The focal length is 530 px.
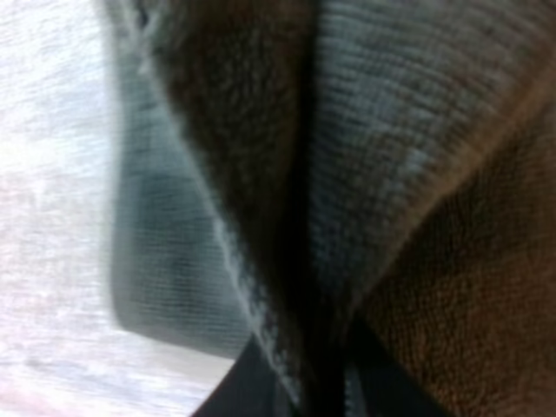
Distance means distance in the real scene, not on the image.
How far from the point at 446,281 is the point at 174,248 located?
0.082 m

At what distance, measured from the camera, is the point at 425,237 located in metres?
0.131

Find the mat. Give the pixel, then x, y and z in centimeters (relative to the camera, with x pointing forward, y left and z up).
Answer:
[43,174], at (21.6, 9.7, 1.7)

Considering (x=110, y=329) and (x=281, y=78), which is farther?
(x=110, y=329)

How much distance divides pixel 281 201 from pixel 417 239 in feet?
0.128

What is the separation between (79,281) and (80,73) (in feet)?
0.251

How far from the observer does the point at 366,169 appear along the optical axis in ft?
0.375

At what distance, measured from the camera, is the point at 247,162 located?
0.115 metres

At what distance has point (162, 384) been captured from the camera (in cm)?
17.5

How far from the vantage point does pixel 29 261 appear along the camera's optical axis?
0.224 meters

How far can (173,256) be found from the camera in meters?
0.167

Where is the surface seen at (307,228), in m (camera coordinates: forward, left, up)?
(0.112, -0.005, -0.003)

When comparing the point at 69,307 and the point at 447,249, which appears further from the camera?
the point at 69,307

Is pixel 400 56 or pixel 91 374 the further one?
pixel 91 374

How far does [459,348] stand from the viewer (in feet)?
0.446

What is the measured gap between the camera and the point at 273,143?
116 mm

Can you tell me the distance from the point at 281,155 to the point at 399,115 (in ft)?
0.088

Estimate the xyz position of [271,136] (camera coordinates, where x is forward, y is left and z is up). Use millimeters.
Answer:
(116, 3, 18)
